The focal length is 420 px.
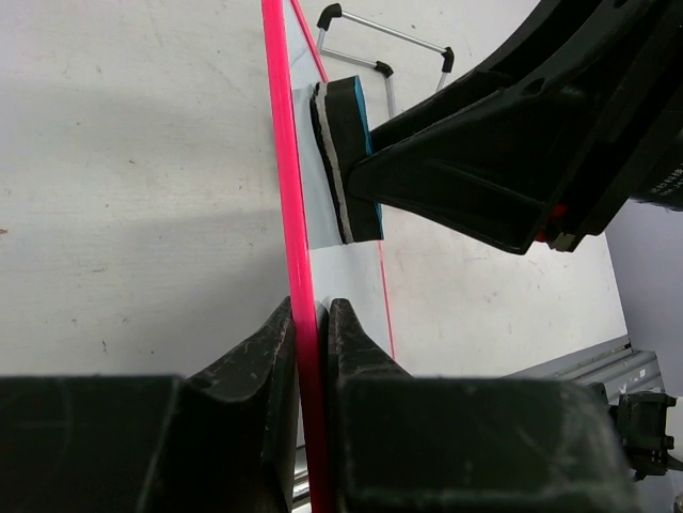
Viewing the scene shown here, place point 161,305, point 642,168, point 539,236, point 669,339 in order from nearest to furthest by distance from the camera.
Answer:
point 642,168 < point 539,236 < point 161,305 < point 669,339

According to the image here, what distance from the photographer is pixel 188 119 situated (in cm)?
38.1

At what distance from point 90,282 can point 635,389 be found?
82.7 centimetres

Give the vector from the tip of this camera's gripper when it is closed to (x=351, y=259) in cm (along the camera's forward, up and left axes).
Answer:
(6.6, 1.7, -1.5)

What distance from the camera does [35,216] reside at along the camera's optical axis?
0.308 m

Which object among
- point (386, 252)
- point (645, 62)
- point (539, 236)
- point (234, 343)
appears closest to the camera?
point (645, 62)

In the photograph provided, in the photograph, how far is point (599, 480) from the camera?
1.17 inches

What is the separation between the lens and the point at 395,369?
8.4cm

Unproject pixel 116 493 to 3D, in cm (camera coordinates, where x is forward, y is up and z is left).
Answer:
(2.9, -1.6, 1.5)

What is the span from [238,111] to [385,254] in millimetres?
216

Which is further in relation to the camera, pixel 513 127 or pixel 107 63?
pixel 107 63

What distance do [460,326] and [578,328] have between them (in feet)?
0.866

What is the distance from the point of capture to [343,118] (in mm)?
170

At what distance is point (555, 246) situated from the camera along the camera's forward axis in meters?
0.174

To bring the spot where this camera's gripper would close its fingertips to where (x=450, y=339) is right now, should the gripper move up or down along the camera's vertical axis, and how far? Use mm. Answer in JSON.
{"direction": "down", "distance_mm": 78}

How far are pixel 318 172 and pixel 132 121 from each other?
270mm

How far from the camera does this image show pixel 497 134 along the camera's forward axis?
156mm

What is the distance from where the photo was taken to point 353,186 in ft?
0.585

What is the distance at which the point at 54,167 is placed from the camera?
32.0 cm

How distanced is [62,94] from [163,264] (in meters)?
0.156

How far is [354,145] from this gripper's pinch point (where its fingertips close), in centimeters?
7.0

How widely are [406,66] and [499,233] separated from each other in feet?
1.447

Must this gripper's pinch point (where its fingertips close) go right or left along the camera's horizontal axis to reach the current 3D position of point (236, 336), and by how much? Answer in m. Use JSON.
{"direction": "left", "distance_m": 0.081}

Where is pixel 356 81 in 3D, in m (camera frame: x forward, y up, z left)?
(0.172, 0.074, -0.010)

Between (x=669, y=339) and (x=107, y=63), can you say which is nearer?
(x=107, y=63)

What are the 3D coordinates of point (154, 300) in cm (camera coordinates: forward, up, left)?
(34.1, -3.3, 14.6)
